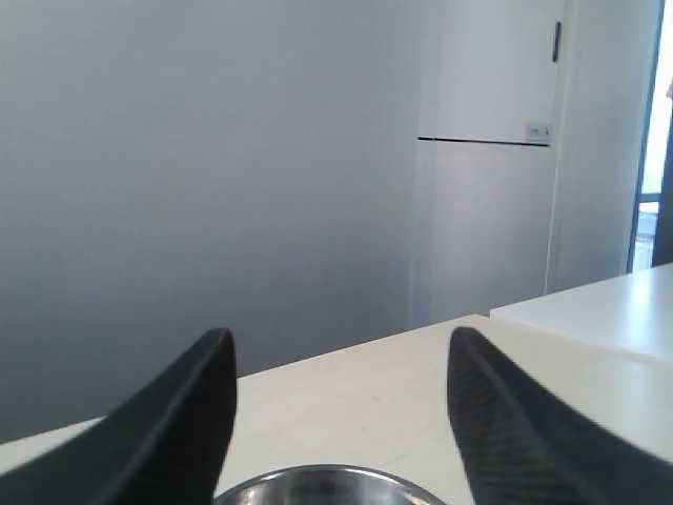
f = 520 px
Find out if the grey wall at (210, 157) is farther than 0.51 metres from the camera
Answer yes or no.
yes
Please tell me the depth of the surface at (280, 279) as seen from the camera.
1.095 metres
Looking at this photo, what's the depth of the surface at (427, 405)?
0.688 metres
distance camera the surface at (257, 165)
1.020 metres
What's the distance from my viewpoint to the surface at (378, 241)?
1.260 metres
